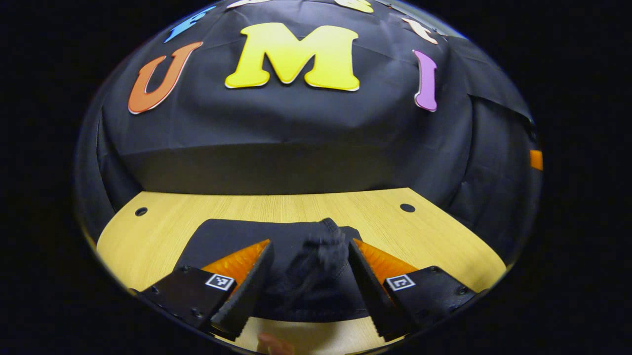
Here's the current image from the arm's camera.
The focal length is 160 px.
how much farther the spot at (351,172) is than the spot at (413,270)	16.3 inches.
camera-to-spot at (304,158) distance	16.8 inches.
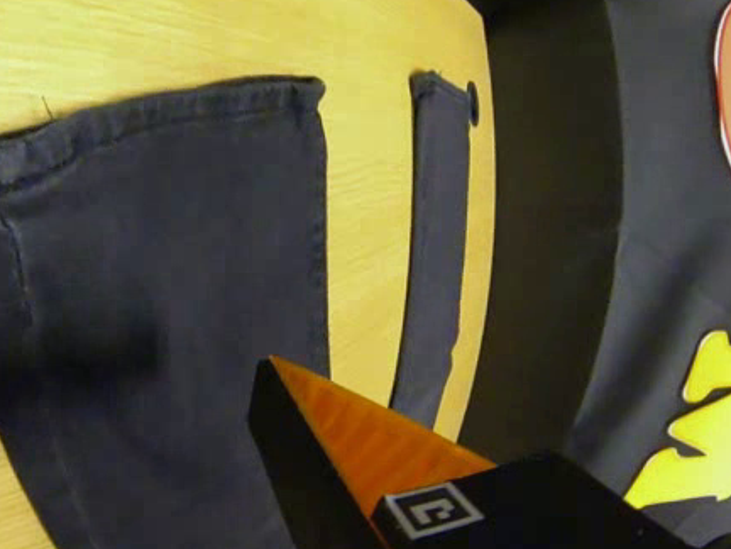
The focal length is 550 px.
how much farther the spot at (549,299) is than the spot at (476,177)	4.2 inches.
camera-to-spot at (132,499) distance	7.1 inches.
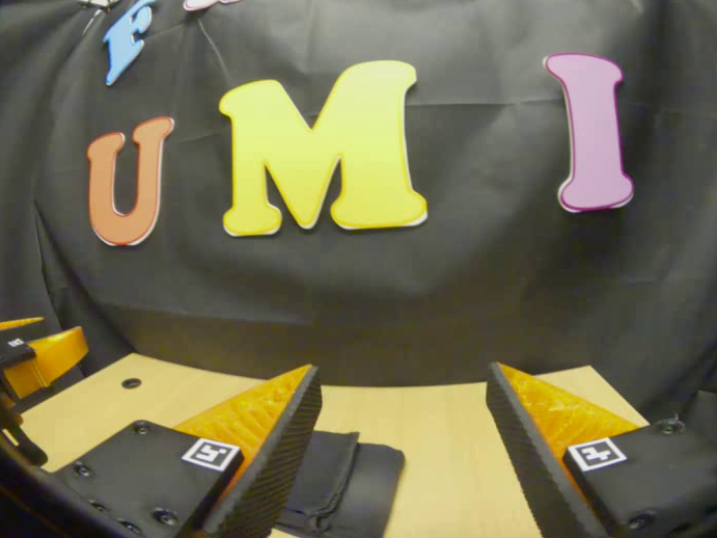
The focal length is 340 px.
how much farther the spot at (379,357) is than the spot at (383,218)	3.7 inches.
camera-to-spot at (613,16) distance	14.6 inches.
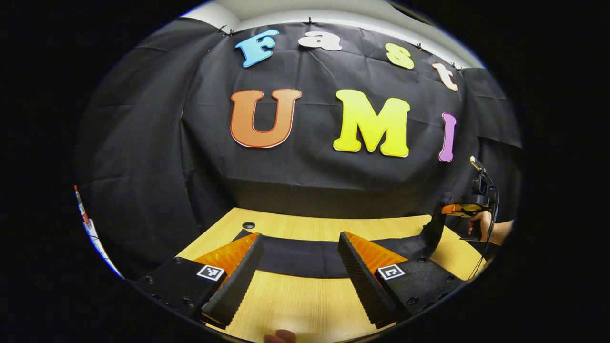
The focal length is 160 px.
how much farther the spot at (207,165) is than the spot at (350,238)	20.1 inches.
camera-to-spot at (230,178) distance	24.9 inches.
